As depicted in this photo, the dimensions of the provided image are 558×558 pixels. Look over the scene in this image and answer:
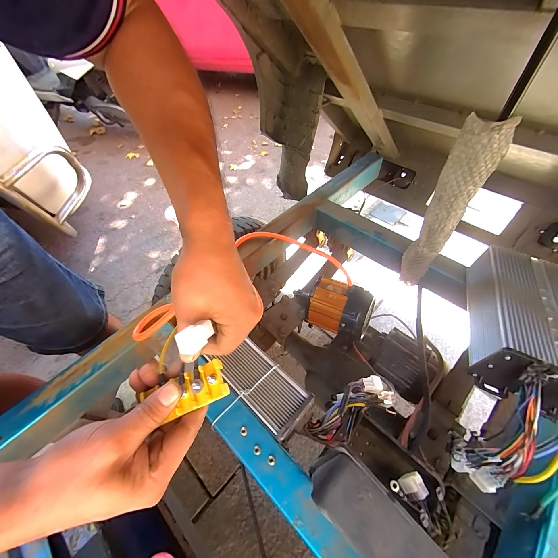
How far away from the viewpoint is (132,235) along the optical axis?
1347 mm

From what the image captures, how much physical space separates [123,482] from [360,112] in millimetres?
767

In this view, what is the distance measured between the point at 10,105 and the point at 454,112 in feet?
4.21

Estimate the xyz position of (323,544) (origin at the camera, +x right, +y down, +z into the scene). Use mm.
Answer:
(49, 294, 281)

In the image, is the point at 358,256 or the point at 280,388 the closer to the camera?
the point at 280,388

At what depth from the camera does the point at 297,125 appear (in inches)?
26.30

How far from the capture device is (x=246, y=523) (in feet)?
2.21

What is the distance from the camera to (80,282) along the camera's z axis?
564 mm

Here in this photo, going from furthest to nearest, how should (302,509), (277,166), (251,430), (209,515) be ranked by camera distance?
1. (277,166)
2. (209,515)
3. (251,430)
4. (302,509)

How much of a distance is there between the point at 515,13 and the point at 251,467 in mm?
595

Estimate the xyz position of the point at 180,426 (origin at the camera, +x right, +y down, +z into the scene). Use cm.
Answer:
(-8.9, 13.3, 22.8)

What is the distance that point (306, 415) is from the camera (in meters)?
0.39

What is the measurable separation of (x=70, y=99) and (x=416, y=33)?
8.226 feet

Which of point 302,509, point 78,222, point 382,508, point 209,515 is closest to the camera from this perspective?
point 382,508

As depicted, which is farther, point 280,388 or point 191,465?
point 191,465

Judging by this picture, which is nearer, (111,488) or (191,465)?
(111,488)

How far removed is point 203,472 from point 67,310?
0.59 meters

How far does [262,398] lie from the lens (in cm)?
36.9

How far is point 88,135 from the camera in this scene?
2.02 metres

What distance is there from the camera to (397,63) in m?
0.50

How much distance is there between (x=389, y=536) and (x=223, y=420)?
0.23m

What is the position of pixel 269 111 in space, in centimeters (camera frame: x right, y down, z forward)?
(-2.3, -41.6, 62.9)

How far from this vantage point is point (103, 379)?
43.7 centimetres
